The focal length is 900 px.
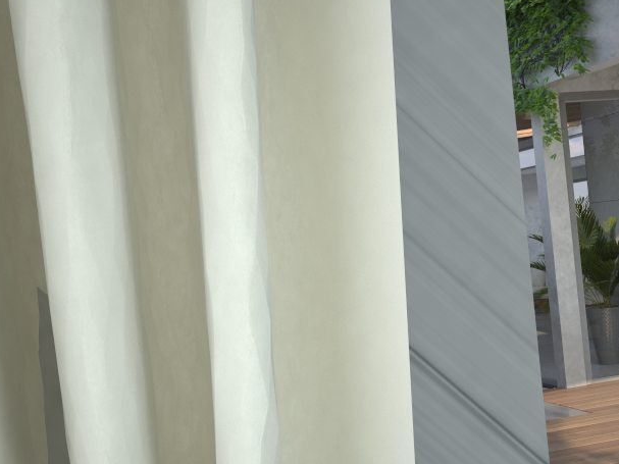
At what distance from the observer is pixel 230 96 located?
0.54 meters

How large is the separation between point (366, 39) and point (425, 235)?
0.70 feet

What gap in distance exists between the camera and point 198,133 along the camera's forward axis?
566mm

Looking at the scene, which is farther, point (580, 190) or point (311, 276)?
point (580, 190)

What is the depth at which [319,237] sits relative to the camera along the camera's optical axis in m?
0.65

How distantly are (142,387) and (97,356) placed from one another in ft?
0.18

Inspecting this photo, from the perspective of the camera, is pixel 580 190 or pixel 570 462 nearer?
pixel 570 462

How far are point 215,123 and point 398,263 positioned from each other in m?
0.15

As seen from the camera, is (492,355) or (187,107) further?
(492,355)

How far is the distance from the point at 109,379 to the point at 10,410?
111 mm

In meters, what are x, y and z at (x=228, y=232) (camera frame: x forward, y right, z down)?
(0.54, -0.05, 0.00)

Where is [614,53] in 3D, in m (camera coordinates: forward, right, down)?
(7.07, 2.36, -1.38)

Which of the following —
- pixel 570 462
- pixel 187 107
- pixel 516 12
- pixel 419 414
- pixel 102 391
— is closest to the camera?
pixel 102 391

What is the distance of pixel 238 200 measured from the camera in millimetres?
542

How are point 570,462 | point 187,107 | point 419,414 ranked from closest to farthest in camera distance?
1. point 187,107
2. point 419,414
3. point 570,462

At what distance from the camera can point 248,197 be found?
55 centimetres

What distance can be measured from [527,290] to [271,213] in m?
0.27

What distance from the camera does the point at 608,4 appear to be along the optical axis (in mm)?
7092

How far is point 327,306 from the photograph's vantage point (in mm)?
649

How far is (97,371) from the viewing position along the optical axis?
530 millimetres

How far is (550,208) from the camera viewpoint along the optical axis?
320 inches

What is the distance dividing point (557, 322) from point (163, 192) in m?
7.91

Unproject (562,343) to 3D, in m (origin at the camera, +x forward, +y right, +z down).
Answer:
(8.10, 2.26, 1.00)
